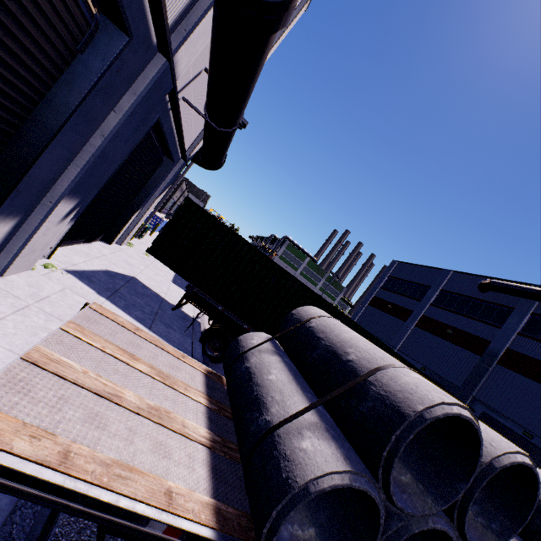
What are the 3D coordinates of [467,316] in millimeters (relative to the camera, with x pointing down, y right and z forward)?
(4119, 17574, 24188)

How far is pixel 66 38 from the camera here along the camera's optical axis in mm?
3395

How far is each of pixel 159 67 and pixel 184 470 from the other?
19.9ft

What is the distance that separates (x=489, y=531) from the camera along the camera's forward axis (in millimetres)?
2248

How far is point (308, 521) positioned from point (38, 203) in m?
5.92

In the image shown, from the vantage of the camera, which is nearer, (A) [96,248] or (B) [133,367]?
(B) [133,367]

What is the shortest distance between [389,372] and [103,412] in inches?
84.8

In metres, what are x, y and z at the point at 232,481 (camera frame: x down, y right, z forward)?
(1.67, -0.30, 2.14)

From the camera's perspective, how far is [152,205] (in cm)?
1265

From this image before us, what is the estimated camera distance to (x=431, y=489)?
202 cm

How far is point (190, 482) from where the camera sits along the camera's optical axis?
187cm

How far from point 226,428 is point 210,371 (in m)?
0.97

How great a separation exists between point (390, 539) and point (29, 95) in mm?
5889

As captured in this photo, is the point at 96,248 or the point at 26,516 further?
the point at 96,248

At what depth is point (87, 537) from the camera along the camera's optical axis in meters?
2.62

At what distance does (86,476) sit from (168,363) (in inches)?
65.1

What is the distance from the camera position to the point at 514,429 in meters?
17.4

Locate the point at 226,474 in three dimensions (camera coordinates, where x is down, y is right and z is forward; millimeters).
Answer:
(1632, -355, 2162)

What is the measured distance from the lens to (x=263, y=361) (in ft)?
9.86

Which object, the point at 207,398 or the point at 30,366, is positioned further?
the point at 207,398

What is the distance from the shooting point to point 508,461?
203 cm

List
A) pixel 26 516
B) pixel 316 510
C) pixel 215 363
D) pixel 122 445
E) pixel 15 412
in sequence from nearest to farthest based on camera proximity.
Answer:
1. pixel 15 412
2. pixel 122 445
3. pixel 316 510
4. pixel 26 516
5. pixel 215 363

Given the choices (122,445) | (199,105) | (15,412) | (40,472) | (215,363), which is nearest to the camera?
(40,472)
